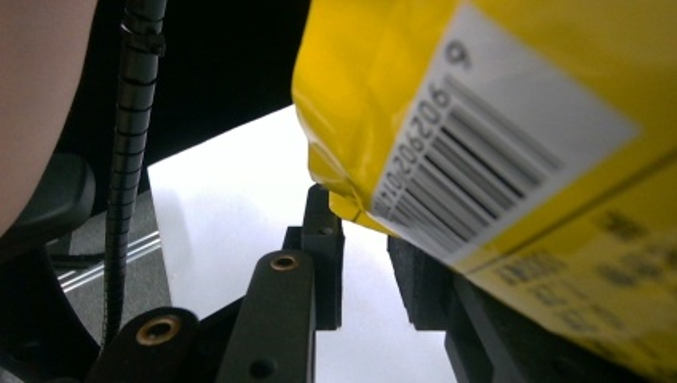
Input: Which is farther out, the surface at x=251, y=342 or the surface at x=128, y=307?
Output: The surface at x=128, y=307.
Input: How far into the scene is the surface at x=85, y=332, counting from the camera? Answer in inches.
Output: 13 inches.
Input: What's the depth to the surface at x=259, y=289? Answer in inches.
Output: 3 inches.
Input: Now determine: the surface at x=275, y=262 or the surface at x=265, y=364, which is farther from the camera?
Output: The surface at x=275, y=262.
